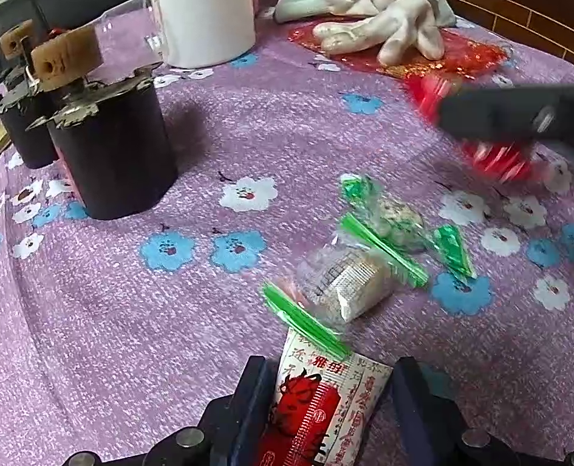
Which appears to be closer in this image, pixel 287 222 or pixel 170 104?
pixel 287 222

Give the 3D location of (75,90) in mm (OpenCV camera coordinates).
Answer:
(-103, -70, 149)

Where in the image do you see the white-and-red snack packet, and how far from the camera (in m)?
[315, 443], 0.099 m

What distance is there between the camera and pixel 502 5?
67.3 cm

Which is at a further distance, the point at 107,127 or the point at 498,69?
the point at 498,69

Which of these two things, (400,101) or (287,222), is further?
(400,101)

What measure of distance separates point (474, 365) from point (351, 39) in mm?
246

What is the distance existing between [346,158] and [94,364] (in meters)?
0.153

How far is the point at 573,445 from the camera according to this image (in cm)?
8.9

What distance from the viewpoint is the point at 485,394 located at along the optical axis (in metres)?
0.109

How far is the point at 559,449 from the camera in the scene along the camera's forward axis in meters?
0.090

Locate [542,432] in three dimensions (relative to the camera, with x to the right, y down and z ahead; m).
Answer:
(0.090, 0.070, 0.096)

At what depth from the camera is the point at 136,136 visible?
0.158 m

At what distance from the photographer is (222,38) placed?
0.889 ft

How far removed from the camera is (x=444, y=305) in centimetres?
13.4

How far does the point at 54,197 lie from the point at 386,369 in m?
0.199

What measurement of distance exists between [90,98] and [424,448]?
0.597 ft

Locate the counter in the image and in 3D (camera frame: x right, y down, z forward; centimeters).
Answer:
(93, 324), at (-8.1, 3.6, 13.7)

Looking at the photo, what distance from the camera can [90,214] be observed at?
0.171 meters
